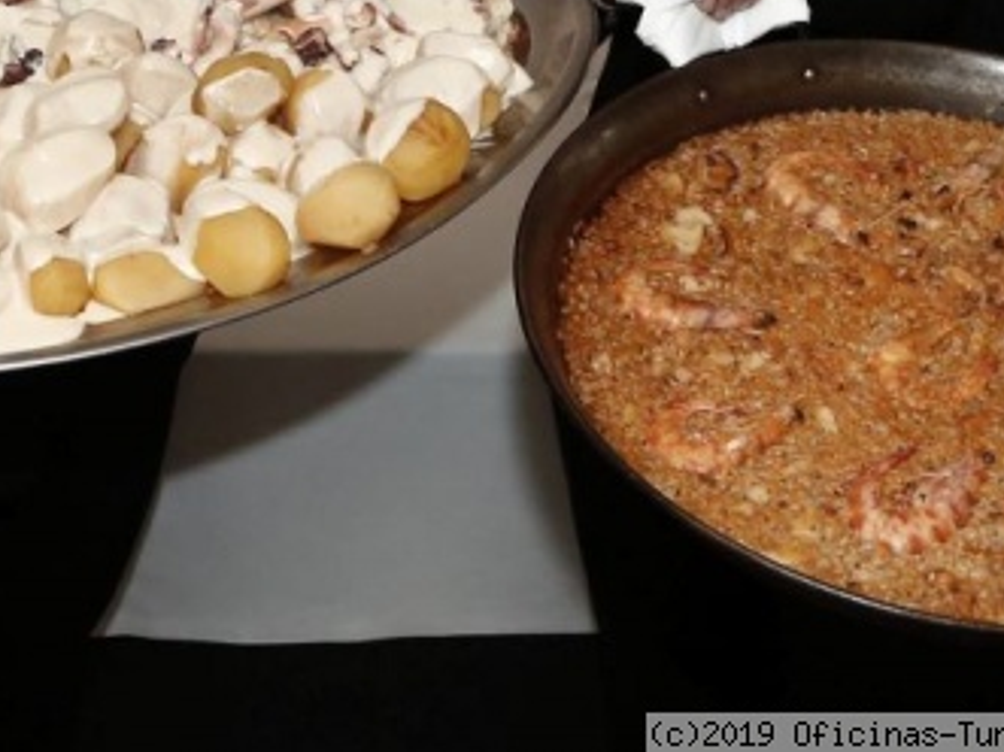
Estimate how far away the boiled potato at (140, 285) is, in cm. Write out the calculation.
Endpoints: (97, 300), (197, 277)
True size ≈ 7.1 cm
Size in pixels = √((197 − 97)² + (300 − 277)²) = 103 px
Focal length ≈ 1730 px
Distance = focal length × true size / size in pixels = 1730 × 7.1 / 103 = 119.3 cm
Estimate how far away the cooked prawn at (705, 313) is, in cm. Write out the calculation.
Endpoints: (619, 278), (771, 326)
True size ≈ 12.2 cm
Size in pixels = √((771 − 619)² + (326 − 278)²) = 159 px
Distance = focal length × true size / size in pixels = 1730 × 12.2 / 159 = 132.7 cm
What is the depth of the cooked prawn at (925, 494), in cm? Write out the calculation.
Endpoints: (847, 500), (979, 500)
True size ≈ 8.9 cm
Size in pixels = 979 − 847 = 132 px
Distance = focal length × true size / size in pixels = 1730 × 8.9 / 132 = 116.6 cm
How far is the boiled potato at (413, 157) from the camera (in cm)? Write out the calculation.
Endpoints: (387, 110), (448, 190)
True size ≈ 7.3 cm
Size in pixels = √((448 − 387)² + (190 − 110)²) = 101 px
Distance = focal length × true size / size in pixels = 1730 × 7.3 / 101 = 125.0 cm
